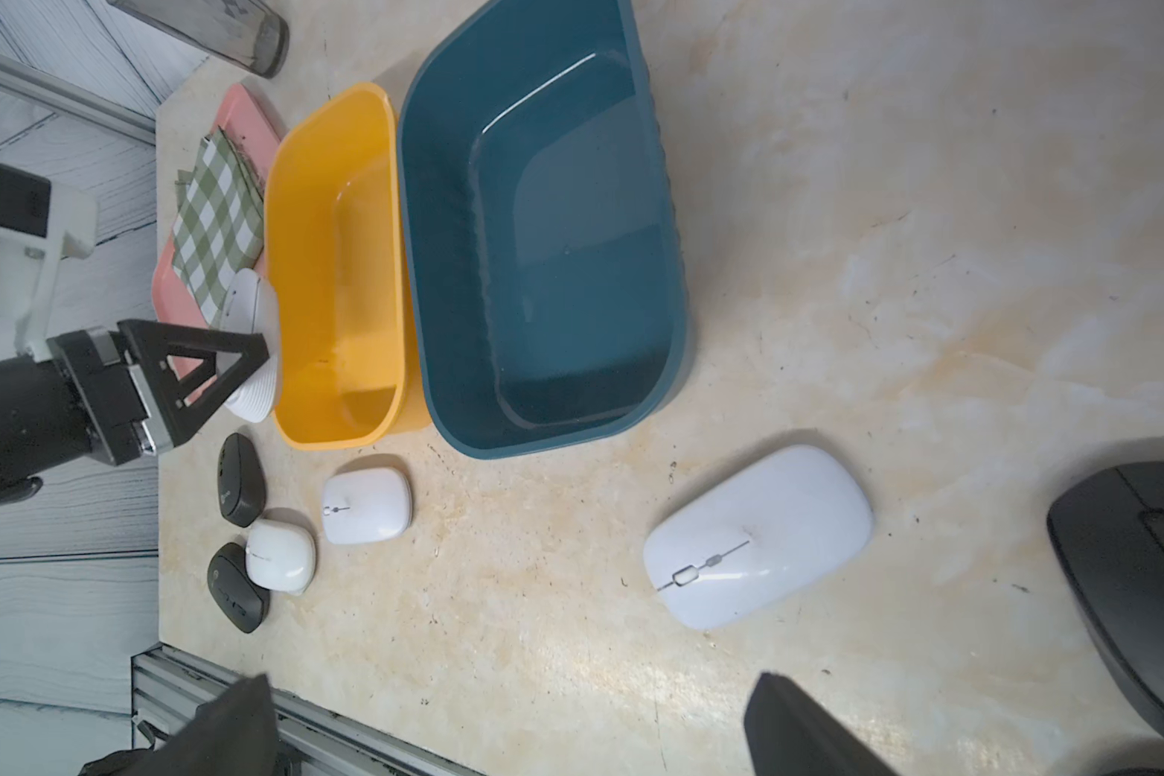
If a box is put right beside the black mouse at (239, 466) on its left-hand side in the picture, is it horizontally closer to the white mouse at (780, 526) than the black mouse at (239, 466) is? No.
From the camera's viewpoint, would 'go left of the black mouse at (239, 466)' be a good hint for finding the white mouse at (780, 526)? No.
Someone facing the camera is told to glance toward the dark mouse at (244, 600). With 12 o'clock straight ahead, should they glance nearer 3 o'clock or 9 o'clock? 3 o'clock.
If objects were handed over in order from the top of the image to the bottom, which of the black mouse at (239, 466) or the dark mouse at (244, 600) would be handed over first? The black mouse.
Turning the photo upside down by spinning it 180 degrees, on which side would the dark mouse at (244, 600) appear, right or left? Right.
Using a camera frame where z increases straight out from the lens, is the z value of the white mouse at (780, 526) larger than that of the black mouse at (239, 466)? No.
